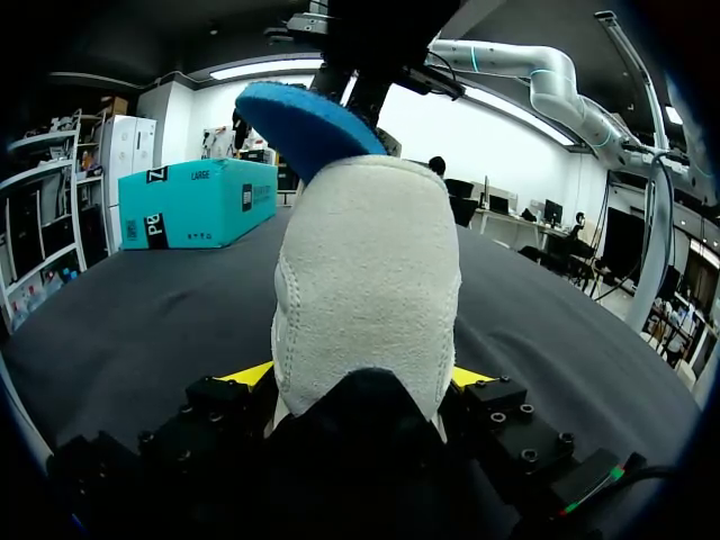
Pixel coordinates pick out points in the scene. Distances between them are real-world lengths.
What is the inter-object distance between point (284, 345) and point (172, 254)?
388 millimetres

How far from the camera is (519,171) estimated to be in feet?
9.925

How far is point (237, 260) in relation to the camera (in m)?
0.315

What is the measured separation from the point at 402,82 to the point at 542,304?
1.038ft

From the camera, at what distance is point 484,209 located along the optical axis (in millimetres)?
2827

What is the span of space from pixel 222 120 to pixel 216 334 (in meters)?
3.767

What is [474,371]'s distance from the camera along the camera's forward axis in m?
0.149

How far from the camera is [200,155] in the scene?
8.622 feet

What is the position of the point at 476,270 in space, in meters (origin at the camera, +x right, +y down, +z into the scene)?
(0.196, -0.009, 0.359)

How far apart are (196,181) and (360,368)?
1.319 ft

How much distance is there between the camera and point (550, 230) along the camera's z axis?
2.834 metres

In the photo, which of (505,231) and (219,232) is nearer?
(219,232)

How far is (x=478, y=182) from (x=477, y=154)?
0.448 meters

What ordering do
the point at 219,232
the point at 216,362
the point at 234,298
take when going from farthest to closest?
the point at 219,232 → the point at 234,298 → the point at 216,362

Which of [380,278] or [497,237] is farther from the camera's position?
[497,237]

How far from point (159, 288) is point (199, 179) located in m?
0.198

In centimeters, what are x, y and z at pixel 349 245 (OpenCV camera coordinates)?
(-0.3, -0.9, 7.0)

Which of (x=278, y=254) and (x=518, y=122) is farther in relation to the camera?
(x=518, y=122)

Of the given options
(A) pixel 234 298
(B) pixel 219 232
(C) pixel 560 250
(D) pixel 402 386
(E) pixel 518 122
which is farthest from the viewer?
(E) pixel 518 122

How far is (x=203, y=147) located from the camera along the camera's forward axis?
2.586 m

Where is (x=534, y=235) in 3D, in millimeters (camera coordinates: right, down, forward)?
(2998, -679, 3177)

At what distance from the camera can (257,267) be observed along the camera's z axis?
296 millimetres

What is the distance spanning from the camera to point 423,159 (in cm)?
296.8
